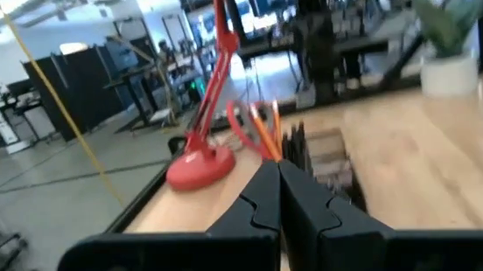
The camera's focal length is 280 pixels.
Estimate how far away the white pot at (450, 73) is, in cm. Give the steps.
Physical span ≈ 7.6 cm
Edges: (446, 58), (453, 95)
Apparent span = sqrt((453 - 446)^2 + (95 - 58)^2) = 38 px
Distance from the camera = focal length * physical span / apparent span = 280 * 7.6 / 38 = 56.0 cm
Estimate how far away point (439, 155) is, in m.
0.407
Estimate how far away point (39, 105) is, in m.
5.234
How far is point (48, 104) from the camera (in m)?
5.019
